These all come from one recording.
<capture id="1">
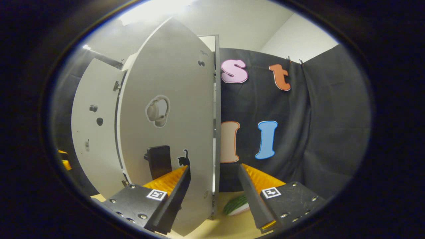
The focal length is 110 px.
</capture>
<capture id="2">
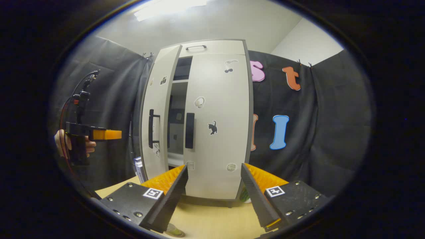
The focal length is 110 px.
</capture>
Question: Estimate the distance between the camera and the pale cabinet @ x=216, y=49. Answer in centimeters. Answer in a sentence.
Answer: The picture puts the pale cabinet @ x=216, y=49 at a depth of 45 cm.

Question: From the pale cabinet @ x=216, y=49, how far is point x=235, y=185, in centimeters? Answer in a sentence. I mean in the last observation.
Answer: The vector from the pale cabinet @ x=216, y=49 to point x=235, y=185 has a length of 78 cm.

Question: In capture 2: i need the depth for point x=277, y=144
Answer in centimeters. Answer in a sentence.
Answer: From where the picture was taken, point x=277, y=144 is about 77 cm away.

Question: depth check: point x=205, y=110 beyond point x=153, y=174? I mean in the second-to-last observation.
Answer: yes

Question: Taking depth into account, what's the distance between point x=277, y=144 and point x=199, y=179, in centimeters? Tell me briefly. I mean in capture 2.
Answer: Between point x=277, y=144 and point x=199, y=179, the distance is 70 cm.

